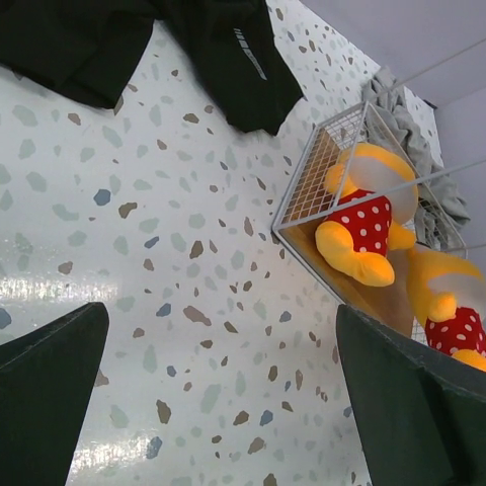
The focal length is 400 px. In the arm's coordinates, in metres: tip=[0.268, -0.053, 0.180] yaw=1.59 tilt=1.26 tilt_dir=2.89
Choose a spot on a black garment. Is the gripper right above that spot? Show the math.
Black garment: at (79, 48)
Where the gripper would land: (68, 339)
Offset right in the picture ≈ -0.030 m, ignoring height (the point only appears right of the landing spot because of the viewpoint)
Offset up in the picture ≈ 0.217 m
Picture right, in the arm's axes = (cos(yaw), sin(yaw)) = (cos(1.59), sin(1.59)) = (-0.019, 1.000)
Picture up, in the arm's axes = (-sin(yaw), cos(yaw)) = (-1.000, -0.019)
Move = offset right × picture right + offset up × picture up = -0.030 × (-0.019, 1.000) + 0.217 × (-1.000, -0.019) = (-0.216, -0.034) m
New position = tip + move = (0.268, -0.053) + (-0.216, -0.034) = (0.052, -0.087) m
Length of the move = √((-0.216)² + (-0.034)²) = 0.219 m
Lined up (within 0.02 m)? 0.219 ≥ 0.02, so no
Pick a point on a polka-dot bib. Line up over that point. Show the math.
Polka-dot bib: at (368, 220)
Where the gripper would land: (68, 339)
Offset right in the picture ≈ 0.274 m
Offset up in the picture ≈ 0.138 m
Picture right, in the arm's axes = (cos(yaw), sin(yaw)) = (cos(1.59), sin(1.59)) = (-0.019, 1.000)
Picture up, in the arm's axes = (-sin(yaw), cos(yaw)) = (-1.000, -0.019)
Move = offset right × picture right + offset up × picture up = 0.274 × (-0.019, 1.000) + 0.138 × (-1.000, -0.019) = (-0.143, 0.271) m
New position = tip + move = (0.268, -0.053) + (-0.143, 0.271) = (0.125, 0.218) m
Length of the move = √((-0.143)² + 0.271²) = 0.306 m
Lined up to begin with (within 0.02 m)? 0.306 ≥ 0.02, so no
